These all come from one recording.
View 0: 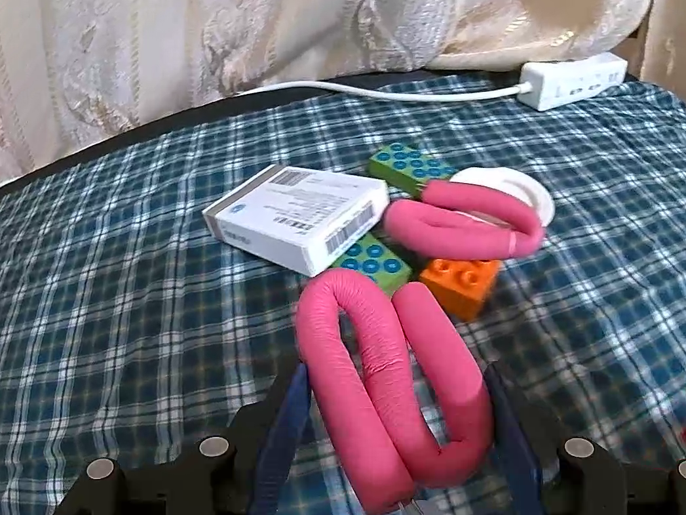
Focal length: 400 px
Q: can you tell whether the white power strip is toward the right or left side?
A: right
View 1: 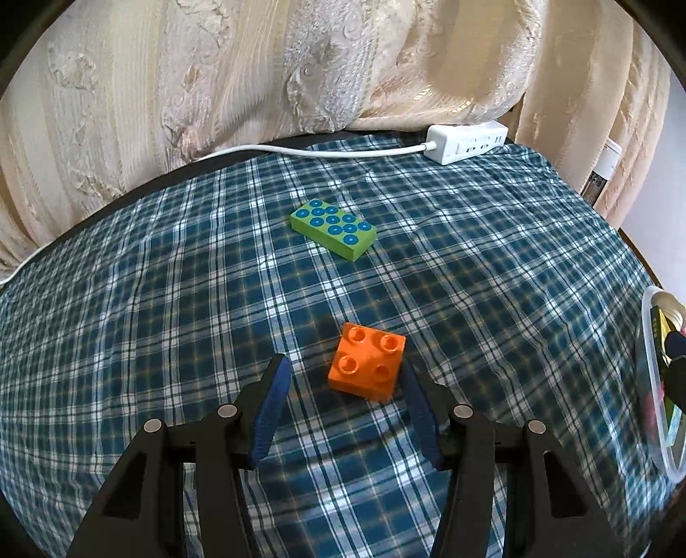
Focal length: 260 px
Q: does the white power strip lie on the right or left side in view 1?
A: right
